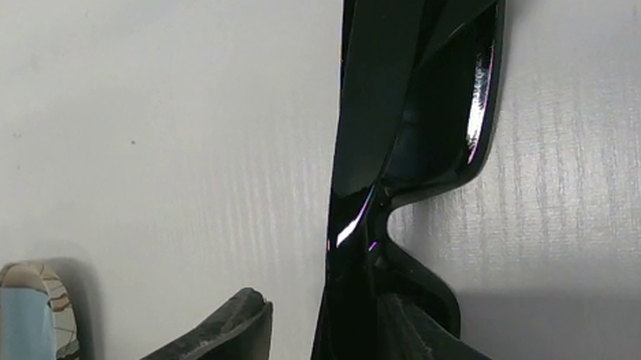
How far should you strafe to line up with the light blue cloth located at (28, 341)? Use centimetres. Round it.
13 cm left
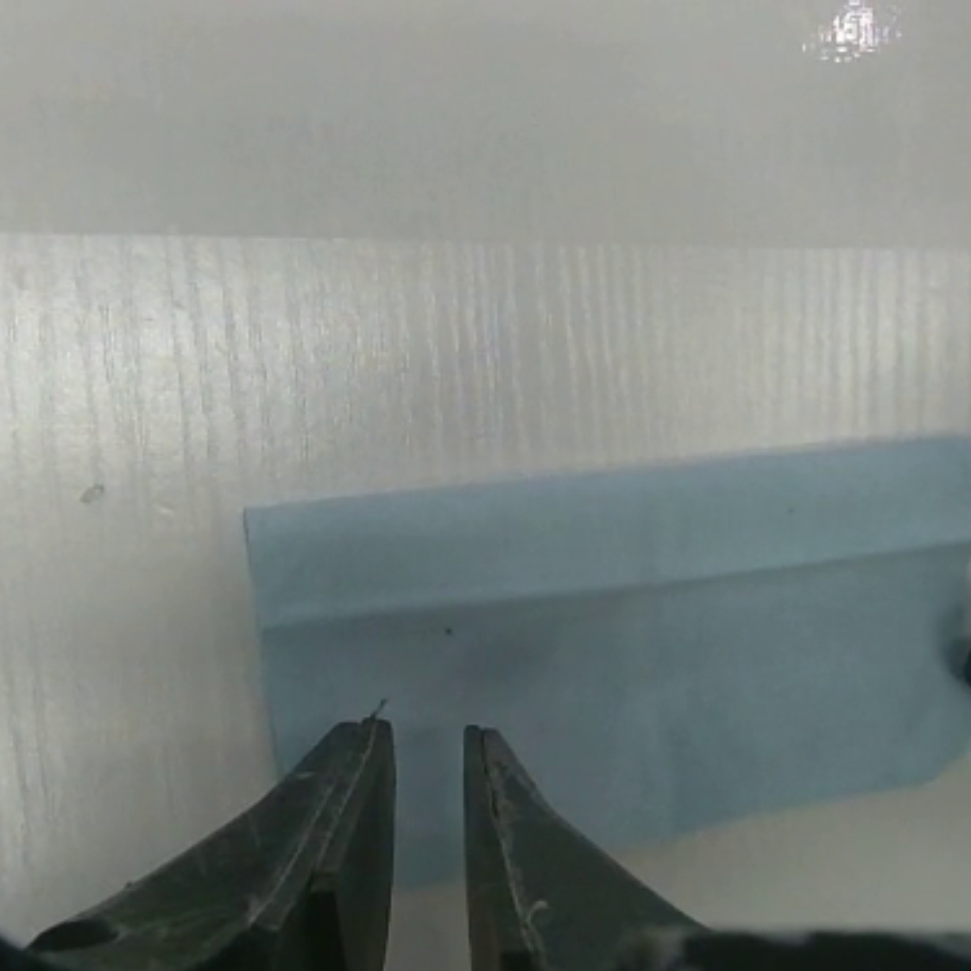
How far should you strafe to line up with the light blue cloth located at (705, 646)? Use centimetres. Round it.
5 cm right
